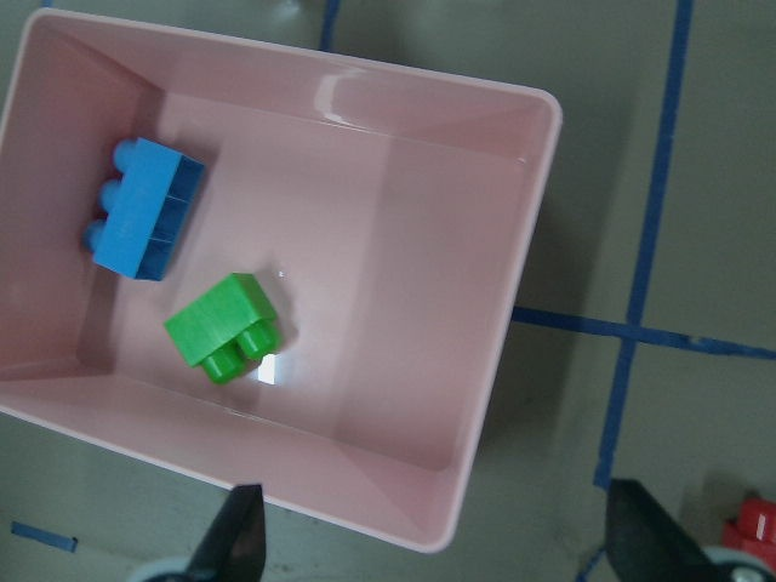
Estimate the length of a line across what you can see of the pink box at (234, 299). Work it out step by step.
Actual size ≈ 22.9 cm
Endpoints: (189, 474), (299, 50)
Size in pixels = √((299 - 189)² + (474 - 50)²) = 438 px
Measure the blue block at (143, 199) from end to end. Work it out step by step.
Actual size ≈ 9.2 cm
Endpoints: (117, 272), (164, 146)
Size in pixels = √((164 - 117)² + (272 - 146)²) = 134 px
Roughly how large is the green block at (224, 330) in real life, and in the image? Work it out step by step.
Actual size ≈ 6.6 cm
Endpoints: (185, 358), (268, 301)
Size in pixels = √((268 - 185)² + (358 - 301)²) = 101 px
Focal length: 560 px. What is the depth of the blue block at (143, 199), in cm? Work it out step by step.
Distance from the camera = focal length · actual size / size in pixels = 560 · 9.2 / 134 = 38.4 cm
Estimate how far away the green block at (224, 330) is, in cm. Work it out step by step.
Distance from the camera = focal length · actual size / size in pixels = 560 · 6.6 / 101 = 36.6 cm
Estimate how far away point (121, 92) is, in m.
0.40
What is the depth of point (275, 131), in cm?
40.0
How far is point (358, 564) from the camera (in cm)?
39.5
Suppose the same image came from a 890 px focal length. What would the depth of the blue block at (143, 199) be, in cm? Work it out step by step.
Distance from the camera = focal length · actual size / size in pixels = 890 · 9.2 / 134 = 61.1 cm
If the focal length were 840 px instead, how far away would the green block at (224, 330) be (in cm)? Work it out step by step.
Distance from the camera = focal length · actual size / size in pixels = 840 · 6.6 / 101 = 54.9 cm
